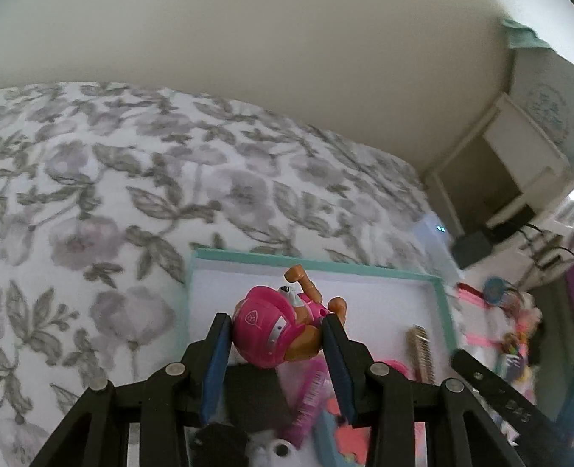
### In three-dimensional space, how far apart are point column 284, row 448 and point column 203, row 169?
24.9 cm.

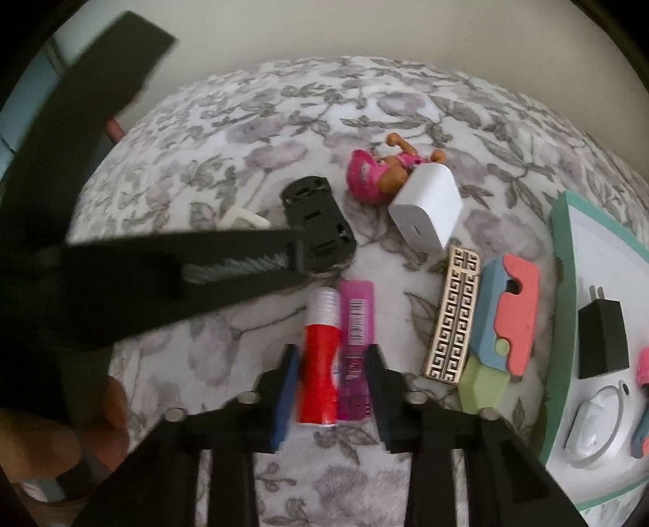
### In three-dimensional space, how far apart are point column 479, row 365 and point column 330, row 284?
9.8 cm.

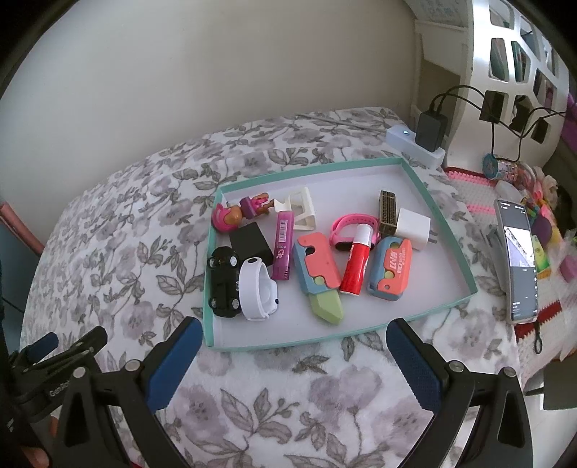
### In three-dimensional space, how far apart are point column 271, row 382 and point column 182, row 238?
23.7 cm.

